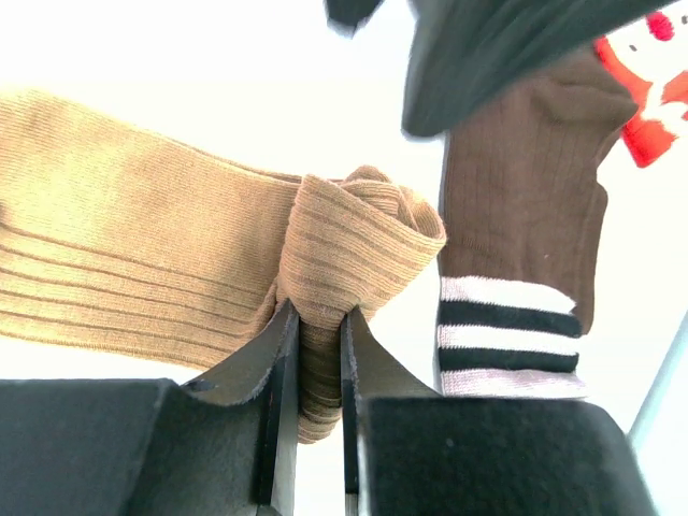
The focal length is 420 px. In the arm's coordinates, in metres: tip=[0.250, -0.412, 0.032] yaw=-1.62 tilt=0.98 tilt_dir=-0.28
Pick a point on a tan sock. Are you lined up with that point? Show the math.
Tan sock: pixel (152, 247)
Going straight down, the gripper lands at: (312, 307)
Offset right in the image ≈ -0.059 m
Offset up in the image ≈ 0.020 m
Image right, in the arm's axes = (cos(yaw), sin(yaw)) = (cos(-1.62), sin(-1.62)) = (-0.049, -0.999)
Image up, in the arm's axes = (-sin(yaw), cos(yaw)) = (0.999, -0.049)
Move = offset right × image right + offset up × image up = -0.059 × (-0.049, -0.999) + 0.020 × (0.999, -0.049) = (0.023, 0.058) m
Target = tip + move = (0.250, -0.412) + (0.023, 0.058) = (0.273, -0.354) m
Length of the move = √(0.023² + 0.058²) = 0.062 m
Lined up (within 0.02 m)? 0.062 ≥ 0.02, so no
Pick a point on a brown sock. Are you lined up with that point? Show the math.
Brown sock: pixel (524, 201)
Going straight down, the gripper lands at: (312, 307)
Offset right in the image ≈ 0.093 m
Offset up in the image ≈ 0.047 m
Image right, in the arm's axes = (cos(yaw), sin(yaw)) = (cos(-1.62), sin(-1.62)) = (-0.049, -0.999)
Image up, in the arm's axes = (-sin(yaw), cos(yaw)) = (0.999, -0.049)
Move = offset right × image right + offset up × image up = 0.093 × (-0.049, -0.999) + 0.047 × (0.999, -0.049) = (0.042, -0.095) m
Target = tip + move = (0.250, -0.412) + (0.042, -0.095) = (0.292, -0.507) m
Length of the move = √(0.042² + (-0.095)²) = 0.104 m
Lined up (within 0.02 m)? 0.104 ≥ 0.02, so no
